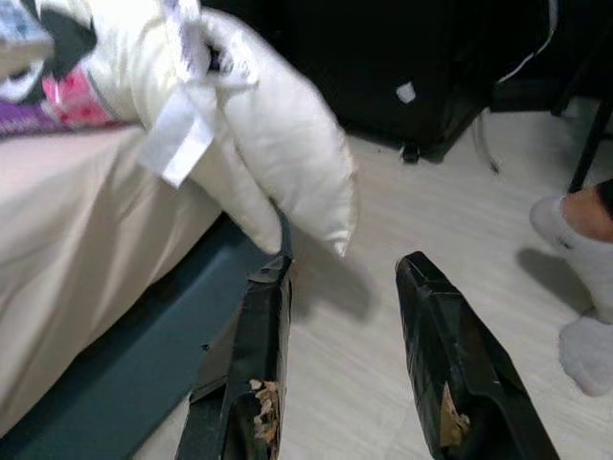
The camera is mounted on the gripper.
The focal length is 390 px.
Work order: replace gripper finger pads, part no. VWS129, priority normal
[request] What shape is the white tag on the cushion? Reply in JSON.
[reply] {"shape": "rectangular"}
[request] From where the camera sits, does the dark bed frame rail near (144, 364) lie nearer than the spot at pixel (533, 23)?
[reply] Yes.
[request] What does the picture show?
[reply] A black two-fingered gripper is held over a pale floor next to a bed, with someone's socked feet nearby.
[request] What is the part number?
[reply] VWS129
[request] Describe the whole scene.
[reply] Two black gripper fingers with worn patches reach over a pale floor beside a bed with a light sheet. White, pillow-like fabric with a tag hangs over the edge of the bed. A person's feet in light socks are at the right, and a dark piece of furniture stands at the back.
